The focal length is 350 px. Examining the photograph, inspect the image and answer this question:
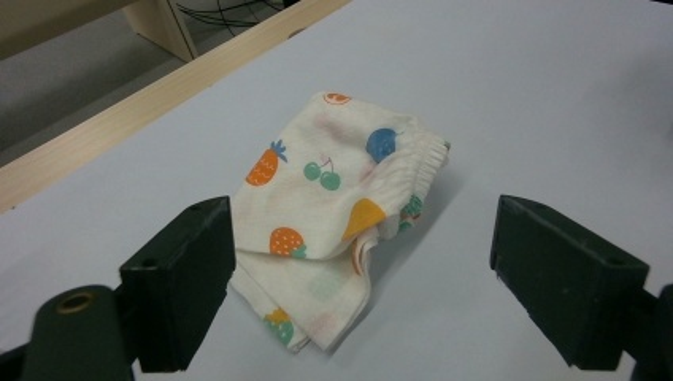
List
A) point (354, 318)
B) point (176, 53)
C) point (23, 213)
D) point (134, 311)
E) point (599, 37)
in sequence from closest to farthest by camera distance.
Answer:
point (134, 311) < point (354, 318) < point (23, 213) < point (599, 37) < point (176, 53)

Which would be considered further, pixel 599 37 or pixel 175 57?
pixel 175 57

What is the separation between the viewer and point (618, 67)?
1.104ft

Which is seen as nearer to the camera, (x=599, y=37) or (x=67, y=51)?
(x=599, y=37)

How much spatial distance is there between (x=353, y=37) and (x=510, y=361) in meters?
0.37

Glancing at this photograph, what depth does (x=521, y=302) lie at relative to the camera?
0.286 ft

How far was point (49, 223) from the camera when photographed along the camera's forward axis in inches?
10.90

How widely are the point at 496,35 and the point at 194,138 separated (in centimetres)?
34.7

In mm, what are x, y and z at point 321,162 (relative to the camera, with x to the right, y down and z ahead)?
(-12, -21, 262)

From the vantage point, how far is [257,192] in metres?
0.26

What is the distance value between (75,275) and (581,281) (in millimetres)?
297

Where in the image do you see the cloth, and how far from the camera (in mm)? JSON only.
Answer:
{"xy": [334, 215], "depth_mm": 239}

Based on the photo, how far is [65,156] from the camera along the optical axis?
0.35m

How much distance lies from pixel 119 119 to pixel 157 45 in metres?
1.81

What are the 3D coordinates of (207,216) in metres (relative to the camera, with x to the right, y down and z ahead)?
(-0.032, 0.006, 0.086)

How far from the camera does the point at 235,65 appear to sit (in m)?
0.43

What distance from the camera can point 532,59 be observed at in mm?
356

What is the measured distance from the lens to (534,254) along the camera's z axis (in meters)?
0.08
